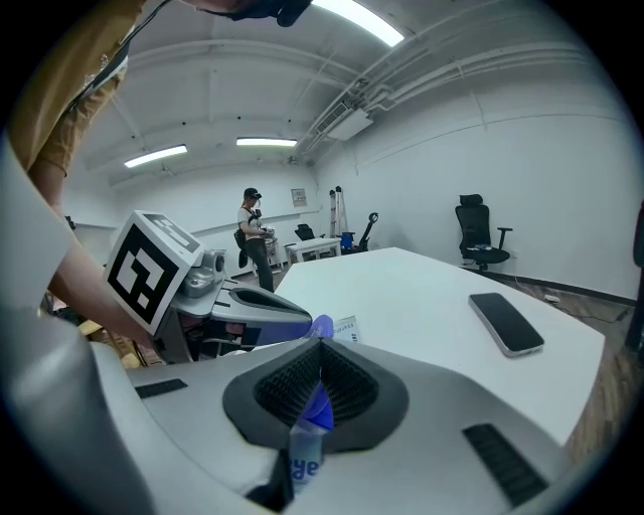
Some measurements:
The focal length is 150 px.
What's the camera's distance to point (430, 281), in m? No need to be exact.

about 0.37 m

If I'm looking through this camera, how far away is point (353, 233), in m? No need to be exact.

about 3.00 m

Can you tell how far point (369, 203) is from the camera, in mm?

about 3114 mm

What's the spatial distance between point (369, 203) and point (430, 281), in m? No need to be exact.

about 3.14 m

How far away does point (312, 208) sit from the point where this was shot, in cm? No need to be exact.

about 452 cm

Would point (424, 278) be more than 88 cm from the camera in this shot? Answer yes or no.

no

